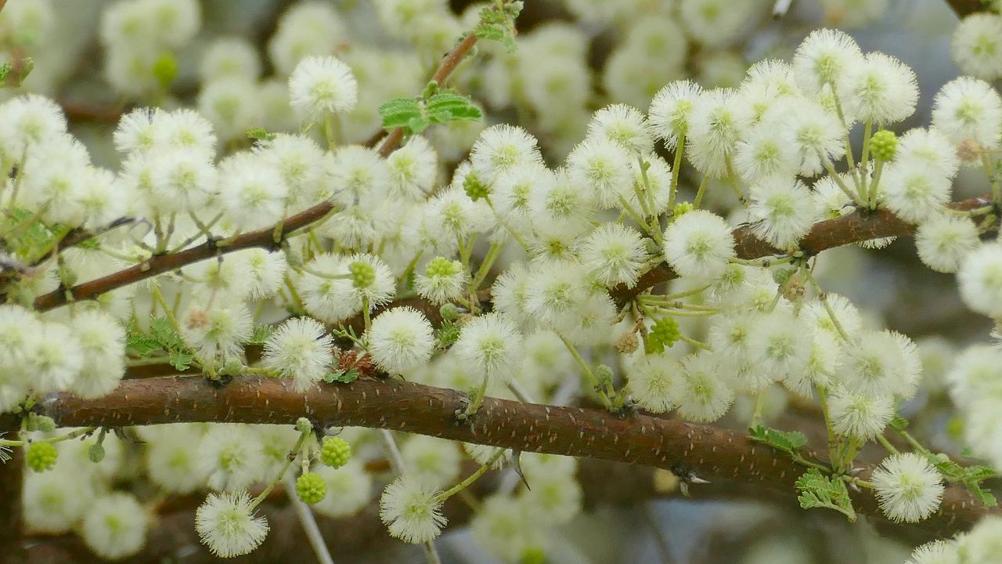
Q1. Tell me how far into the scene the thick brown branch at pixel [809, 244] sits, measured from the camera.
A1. The depth is 247 mm.

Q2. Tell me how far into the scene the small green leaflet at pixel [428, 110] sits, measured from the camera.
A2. The depth is 250 mm.

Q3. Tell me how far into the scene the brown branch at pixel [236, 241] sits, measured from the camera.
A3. The depth is 230 mm.

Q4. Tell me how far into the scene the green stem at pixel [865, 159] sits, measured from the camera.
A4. The depth is 244 mm.

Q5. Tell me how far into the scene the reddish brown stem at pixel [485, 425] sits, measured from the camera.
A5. The depth is 264 mm.

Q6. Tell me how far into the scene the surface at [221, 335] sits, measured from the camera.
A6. The depth is 247 mm.

